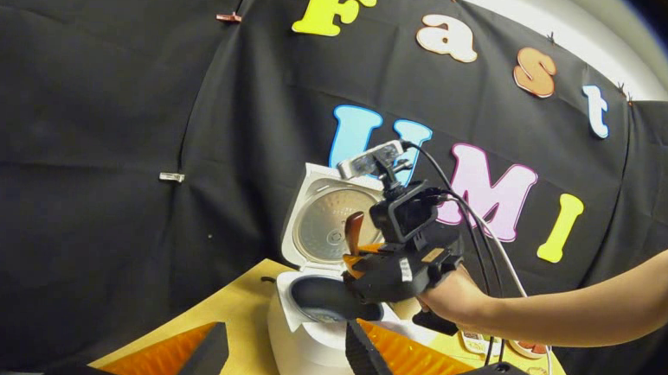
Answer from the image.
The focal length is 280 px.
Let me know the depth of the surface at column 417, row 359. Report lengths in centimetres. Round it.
10
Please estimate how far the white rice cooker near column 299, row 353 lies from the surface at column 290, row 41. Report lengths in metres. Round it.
1.06
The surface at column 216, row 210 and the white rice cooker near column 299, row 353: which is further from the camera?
surface at column 216, row 210
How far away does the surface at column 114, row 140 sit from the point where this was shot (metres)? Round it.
0.58
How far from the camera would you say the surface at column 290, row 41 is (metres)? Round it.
0.90
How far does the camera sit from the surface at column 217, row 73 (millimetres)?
891
